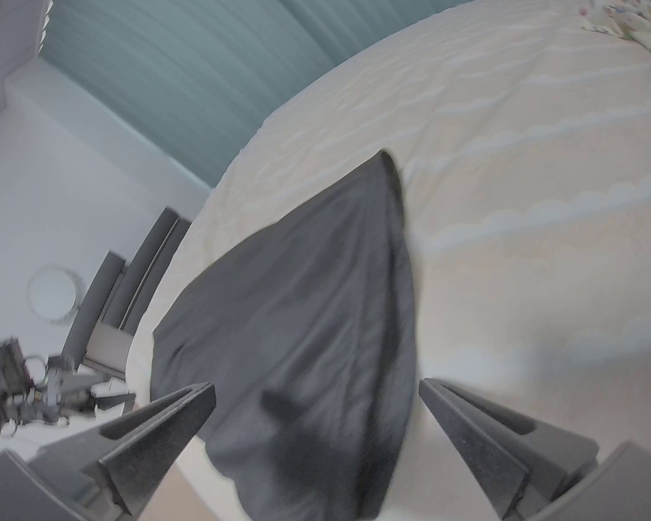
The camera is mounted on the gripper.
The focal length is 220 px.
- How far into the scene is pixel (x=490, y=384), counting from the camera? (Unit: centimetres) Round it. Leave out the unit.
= 7
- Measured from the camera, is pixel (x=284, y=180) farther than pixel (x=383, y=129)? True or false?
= True.
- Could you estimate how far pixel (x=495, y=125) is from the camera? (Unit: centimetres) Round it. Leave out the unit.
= 14
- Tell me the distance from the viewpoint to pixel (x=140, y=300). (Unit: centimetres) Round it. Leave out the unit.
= 148
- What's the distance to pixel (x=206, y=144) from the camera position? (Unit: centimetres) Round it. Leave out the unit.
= 174
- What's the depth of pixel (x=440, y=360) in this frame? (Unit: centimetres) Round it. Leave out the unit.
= 9
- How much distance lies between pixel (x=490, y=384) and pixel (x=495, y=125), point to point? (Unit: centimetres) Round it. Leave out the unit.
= 19
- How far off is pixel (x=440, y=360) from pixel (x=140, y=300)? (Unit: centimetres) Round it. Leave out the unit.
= 212
